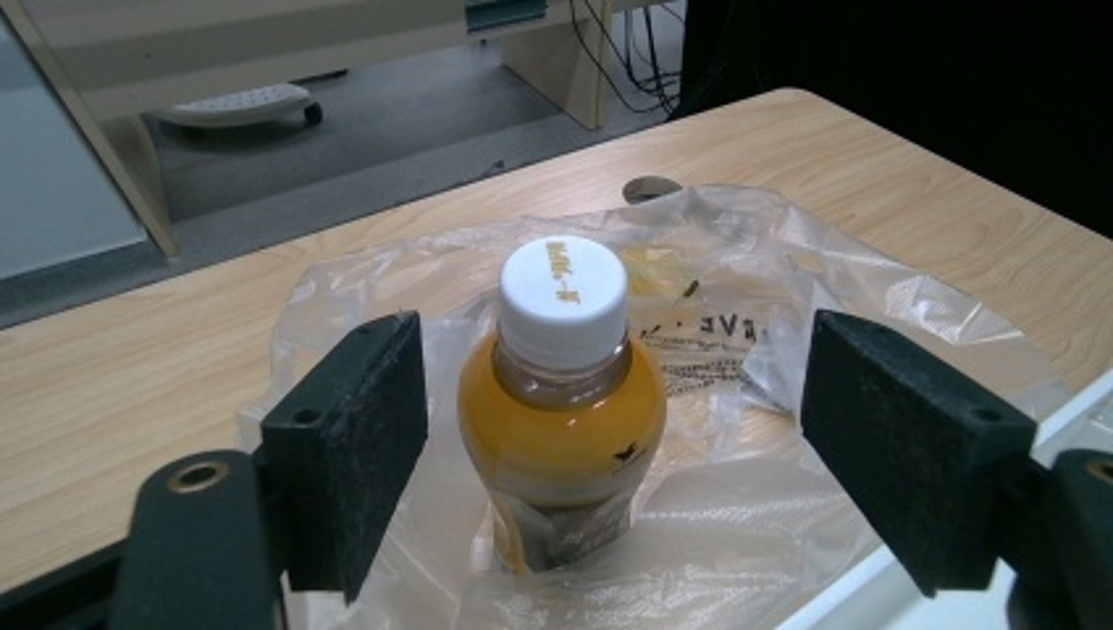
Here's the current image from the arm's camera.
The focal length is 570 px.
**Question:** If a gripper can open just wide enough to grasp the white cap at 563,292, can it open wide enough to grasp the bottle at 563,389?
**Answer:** no

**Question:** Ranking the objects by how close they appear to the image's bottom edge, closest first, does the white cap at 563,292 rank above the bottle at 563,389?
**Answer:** no

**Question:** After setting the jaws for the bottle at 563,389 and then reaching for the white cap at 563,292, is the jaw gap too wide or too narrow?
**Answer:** too wide

